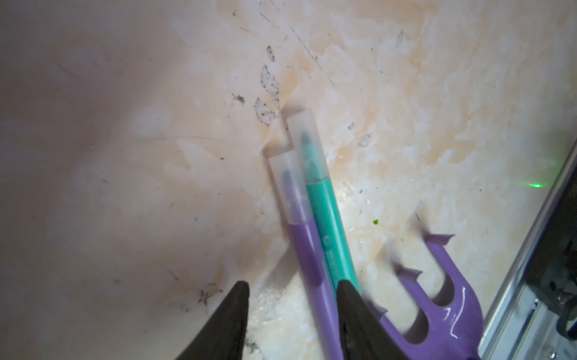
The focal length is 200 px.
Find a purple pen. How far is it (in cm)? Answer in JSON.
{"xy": [307, 249], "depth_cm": 10.9}
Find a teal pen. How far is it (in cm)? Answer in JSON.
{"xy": [331, 225], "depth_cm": 11.1}
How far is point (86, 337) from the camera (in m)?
0.092
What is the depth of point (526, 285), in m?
0.178
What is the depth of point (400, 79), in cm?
13.4
